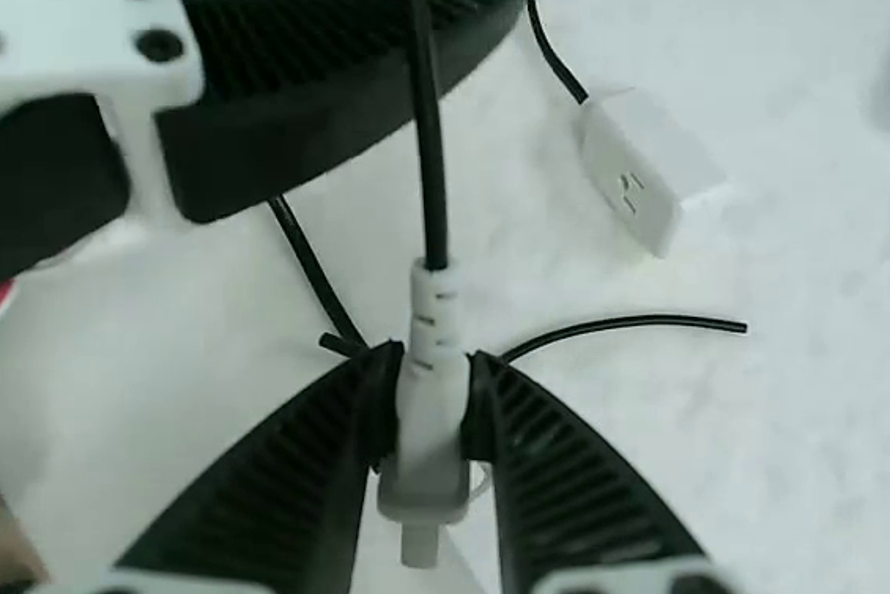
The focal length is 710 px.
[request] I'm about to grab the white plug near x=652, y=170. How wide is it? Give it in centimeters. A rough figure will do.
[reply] 3 cm
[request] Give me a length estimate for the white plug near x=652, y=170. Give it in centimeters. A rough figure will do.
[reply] 5 cm
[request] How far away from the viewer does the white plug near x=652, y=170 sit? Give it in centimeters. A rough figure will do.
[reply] 20 cm
